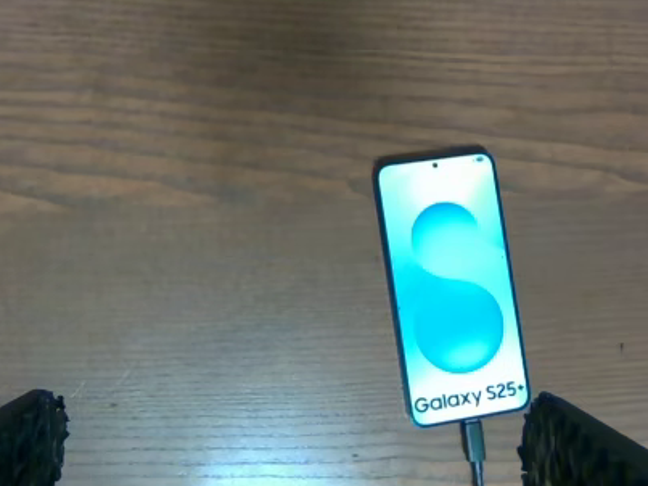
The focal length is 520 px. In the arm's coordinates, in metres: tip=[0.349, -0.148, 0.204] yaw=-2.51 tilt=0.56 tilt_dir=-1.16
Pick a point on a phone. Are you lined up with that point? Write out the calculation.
Phone: pixel (439, 198)
Going straight down, the gripper lands at: (247, 326)
Offset right in the image ≈ 0.113 m
Offset up in the image ≈ 0.076 m
Image right, in the arm's axes = (cos(yaw), sin(yaw)) = (cos(-2.51), sin(-2.51)) = (-0.807, -0.590)
Image up, in the arm's axes = (-sin(yaw), cos(yaw)) = (0.590, -0.807)
Move = offset right * image right + offset up * image up = 0.113 * (-0.807, -0.590) + 0.076 * (0.590, -0.807) = (-0.046, -0.128) m
Target = tip + move = (0.349, -0.148) + (-0.046, -0.128) = (0.303, -0.276) m
Distance to move = sqrt((-0.046)^2 + (-0.128)^2) = 0.136 m
Lined up (within 0.02 m)? 0.136 >= 0.02, so no
